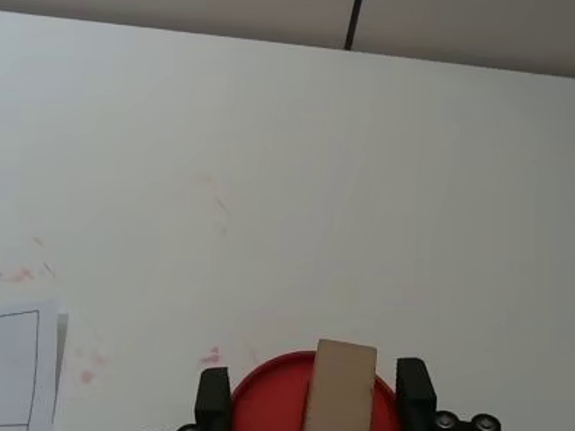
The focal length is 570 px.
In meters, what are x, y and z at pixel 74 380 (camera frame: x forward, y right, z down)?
(0.209, -0.078, 0.061)

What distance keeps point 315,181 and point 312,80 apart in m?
0.082

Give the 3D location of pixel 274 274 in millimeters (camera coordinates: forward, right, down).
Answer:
(251, -6, 26)

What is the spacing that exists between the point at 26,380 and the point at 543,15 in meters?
0.371

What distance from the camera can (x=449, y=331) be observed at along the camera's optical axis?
0.244 m

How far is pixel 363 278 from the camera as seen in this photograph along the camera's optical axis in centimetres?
25.5

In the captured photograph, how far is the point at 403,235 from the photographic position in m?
0.275

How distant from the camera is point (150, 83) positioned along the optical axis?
1.051ft

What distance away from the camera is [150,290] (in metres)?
0.237

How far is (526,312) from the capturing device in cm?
25.6

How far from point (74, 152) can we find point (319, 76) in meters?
0.150

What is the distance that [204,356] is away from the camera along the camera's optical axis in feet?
0.725

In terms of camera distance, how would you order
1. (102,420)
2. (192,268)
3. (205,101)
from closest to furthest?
(102,420) → (192,268) → (205,101)

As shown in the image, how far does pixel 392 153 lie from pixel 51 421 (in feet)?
0.685

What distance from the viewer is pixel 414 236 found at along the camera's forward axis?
27.5 cm

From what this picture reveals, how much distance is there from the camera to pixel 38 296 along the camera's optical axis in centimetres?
22.8

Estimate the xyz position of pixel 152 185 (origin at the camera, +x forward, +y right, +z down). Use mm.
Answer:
(272, -64, -14)

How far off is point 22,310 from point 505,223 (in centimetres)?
22.7

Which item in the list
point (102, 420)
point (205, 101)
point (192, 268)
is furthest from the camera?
point (205, 101)

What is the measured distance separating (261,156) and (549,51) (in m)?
0.236

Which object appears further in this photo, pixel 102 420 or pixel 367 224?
pixel 367 224

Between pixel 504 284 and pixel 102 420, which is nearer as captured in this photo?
pixel 102 420
